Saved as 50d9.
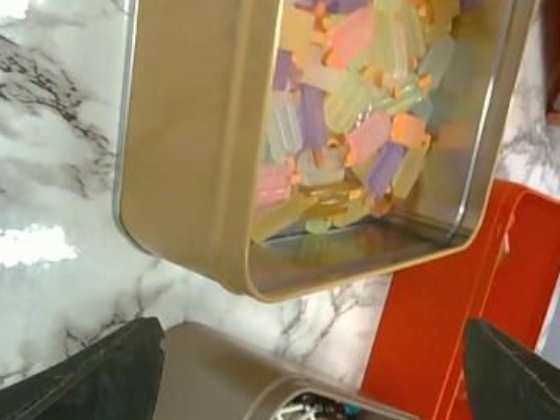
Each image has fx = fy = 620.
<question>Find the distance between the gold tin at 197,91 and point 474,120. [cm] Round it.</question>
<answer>18 cm</answer>
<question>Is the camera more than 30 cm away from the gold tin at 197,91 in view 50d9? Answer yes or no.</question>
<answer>no</answer>
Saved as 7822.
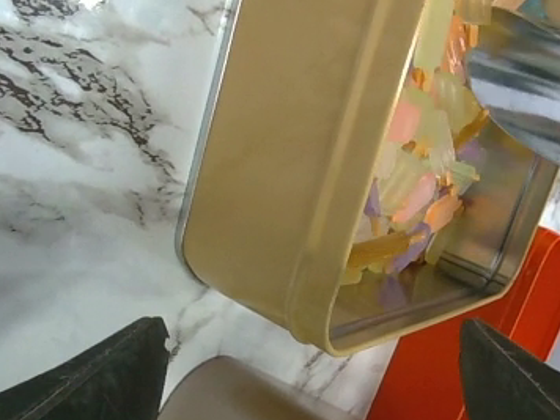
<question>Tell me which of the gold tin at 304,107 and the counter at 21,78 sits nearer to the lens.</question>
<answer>the counter</answer>
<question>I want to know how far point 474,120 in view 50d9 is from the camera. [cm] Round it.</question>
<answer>31 cm</answer>
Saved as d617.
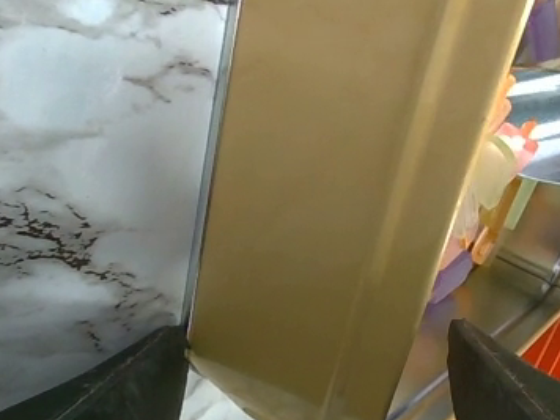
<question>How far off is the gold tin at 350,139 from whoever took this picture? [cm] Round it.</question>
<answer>11 cm</answer>
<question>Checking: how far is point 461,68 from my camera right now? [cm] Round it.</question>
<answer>10 cm</answer>
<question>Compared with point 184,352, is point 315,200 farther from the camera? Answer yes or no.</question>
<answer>no</answer>
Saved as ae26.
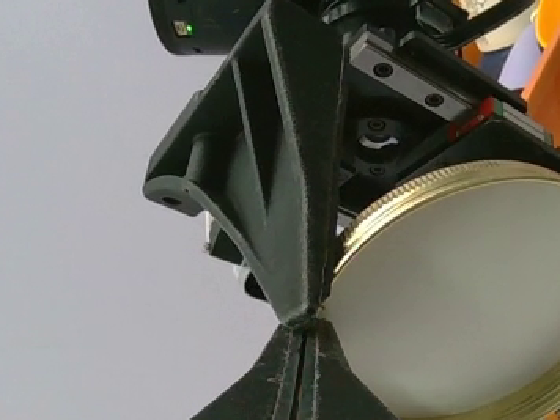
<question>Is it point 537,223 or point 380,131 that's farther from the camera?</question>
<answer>point 380,131</answer>
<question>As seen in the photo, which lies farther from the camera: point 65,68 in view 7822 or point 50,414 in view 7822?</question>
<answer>point 65,68 in view 7822</answer>
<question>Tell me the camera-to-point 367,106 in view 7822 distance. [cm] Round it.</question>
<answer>15 cm</answer>
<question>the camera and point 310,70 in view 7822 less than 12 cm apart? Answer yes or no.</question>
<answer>no</answer>
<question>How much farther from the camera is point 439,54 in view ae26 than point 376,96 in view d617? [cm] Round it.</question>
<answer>8 cm</answer>
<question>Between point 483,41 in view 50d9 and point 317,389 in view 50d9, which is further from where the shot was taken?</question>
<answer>point 483,41 in view 50d9</answer>
